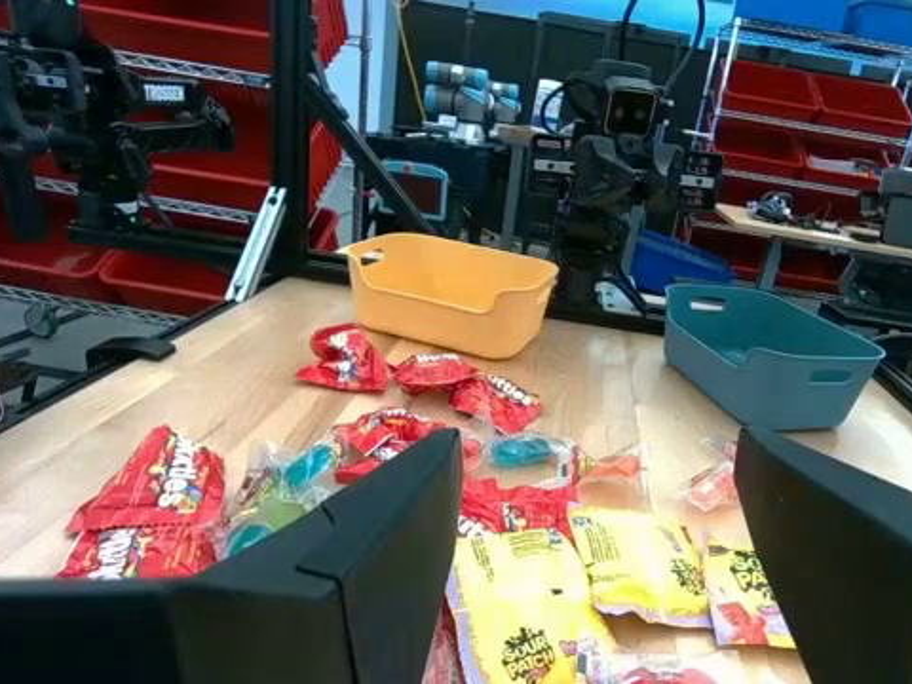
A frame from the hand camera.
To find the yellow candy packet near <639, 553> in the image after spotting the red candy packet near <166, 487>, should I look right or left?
Right
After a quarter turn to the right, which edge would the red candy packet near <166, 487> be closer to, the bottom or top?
Top
